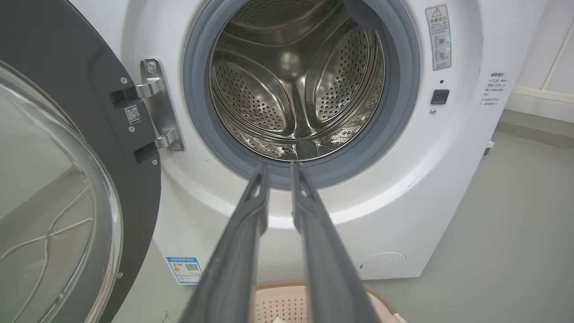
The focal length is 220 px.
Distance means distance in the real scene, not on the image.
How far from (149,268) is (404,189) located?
2.263 feet

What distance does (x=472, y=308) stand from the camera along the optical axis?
500 millimetres

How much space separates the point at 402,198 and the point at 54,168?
48.5cm

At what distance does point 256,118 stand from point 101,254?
590 millimetres

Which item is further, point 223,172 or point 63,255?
point 223,172

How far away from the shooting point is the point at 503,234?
2.184 ft

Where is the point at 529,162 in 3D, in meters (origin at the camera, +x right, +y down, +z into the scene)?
(1.136, 0.031, 0.978)

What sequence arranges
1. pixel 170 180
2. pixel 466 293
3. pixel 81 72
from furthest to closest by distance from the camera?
pixel 466 293
pixel 170 180
pixel 81 72

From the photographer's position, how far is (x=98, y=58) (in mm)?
226

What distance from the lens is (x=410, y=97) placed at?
0.328 metres

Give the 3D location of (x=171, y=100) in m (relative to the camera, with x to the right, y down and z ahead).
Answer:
(-0.170, -0.082, 0.328)

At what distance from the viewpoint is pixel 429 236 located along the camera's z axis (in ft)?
1.539

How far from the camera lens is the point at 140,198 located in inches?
11.72

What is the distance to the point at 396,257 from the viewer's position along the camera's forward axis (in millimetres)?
506

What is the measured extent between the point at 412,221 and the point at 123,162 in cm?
50.2

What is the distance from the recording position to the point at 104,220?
0.690 ft

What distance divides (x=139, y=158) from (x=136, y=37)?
0.158 metres

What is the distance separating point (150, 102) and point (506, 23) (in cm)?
48.6

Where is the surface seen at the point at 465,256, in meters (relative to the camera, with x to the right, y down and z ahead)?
(0.515, 0.289, 0.616)

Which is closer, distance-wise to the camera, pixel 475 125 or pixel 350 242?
pixel 475 125

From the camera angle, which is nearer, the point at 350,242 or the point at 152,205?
the point at 152,205

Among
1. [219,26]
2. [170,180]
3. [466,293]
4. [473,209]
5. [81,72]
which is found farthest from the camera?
[473,209]

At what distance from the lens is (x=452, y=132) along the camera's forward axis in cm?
34.5
